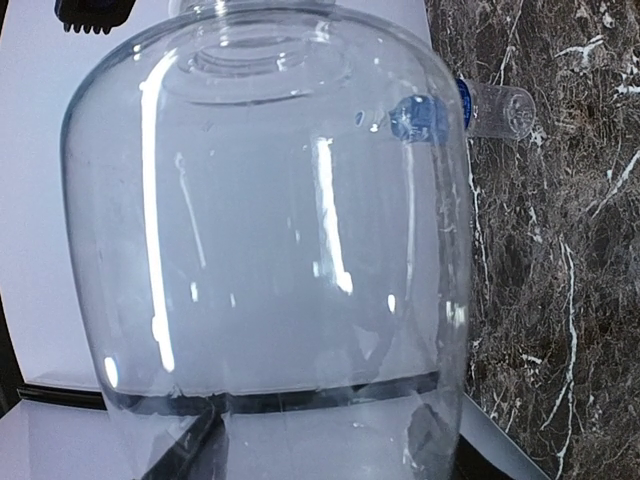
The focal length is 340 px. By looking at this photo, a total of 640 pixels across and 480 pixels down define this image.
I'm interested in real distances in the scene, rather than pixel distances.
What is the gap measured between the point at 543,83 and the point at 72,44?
797 mm

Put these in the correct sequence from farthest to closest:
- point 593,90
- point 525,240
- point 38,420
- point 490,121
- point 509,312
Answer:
point 38,420 > point 509,312 > point 525,240 > point 490,121 > point 593,90

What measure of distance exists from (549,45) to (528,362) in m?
0.373

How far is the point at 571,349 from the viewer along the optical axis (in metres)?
0.279

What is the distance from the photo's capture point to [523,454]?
352 mm

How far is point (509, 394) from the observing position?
1.262 ft

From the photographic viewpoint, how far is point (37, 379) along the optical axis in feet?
1.825

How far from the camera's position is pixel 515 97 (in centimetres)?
31.2

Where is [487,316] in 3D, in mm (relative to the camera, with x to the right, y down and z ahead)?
(257, 111, 450)

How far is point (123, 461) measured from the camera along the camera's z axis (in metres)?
0.421

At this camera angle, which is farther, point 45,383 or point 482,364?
point 45,383

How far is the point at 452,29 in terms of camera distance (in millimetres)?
454

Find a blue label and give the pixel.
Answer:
(441, 115)

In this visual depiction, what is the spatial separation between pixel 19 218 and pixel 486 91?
81.7 centimetres

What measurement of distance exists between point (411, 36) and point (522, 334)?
0.545 m

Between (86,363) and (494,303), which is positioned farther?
(86,363)

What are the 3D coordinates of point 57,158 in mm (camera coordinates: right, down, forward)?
(-489, -158, 521)

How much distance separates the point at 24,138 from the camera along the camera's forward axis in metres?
0.505
